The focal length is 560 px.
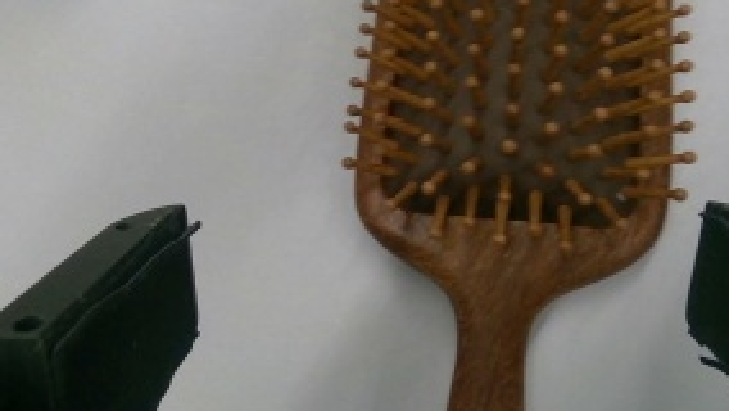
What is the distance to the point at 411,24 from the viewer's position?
155 millimetres

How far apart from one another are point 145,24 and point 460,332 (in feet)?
0.50

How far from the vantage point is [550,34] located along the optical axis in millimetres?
146

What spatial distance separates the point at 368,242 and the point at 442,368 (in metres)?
0.04

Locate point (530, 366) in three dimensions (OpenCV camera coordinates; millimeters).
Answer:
(45, 44, 151)

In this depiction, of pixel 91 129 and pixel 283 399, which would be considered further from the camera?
pixel 91 129

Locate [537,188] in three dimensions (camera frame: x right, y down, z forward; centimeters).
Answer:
(4.3, -0.4, 13.8)

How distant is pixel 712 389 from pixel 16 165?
0.23m

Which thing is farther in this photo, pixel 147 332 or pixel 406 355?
pixel 406 355

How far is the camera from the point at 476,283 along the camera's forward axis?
14.2 centimetres

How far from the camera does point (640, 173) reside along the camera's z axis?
134mm

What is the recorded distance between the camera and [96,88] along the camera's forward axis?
0.20 metres

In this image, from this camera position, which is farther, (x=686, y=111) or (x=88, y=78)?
(x=88, y=78)

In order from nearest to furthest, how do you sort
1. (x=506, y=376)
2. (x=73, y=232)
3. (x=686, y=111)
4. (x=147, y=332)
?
(x=147, y=332) < (x=506, y=376) < (x=686, y=111) < (x=73, y=232)

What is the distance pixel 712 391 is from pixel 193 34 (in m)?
0.19

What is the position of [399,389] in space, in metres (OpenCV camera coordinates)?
(0.010, 0.051, 0.155)

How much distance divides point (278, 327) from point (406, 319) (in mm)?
38

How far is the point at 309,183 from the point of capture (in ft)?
0.57

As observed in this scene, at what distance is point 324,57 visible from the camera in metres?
0.18

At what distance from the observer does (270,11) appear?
19.1 centimetres

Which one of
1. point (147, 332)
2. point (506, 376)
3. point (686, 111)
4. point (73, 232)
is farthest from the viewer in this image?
point (73, 232)

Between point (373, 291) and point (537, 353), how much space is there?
48 millimetres

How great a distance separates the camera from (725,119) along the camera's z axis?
6.03 inches
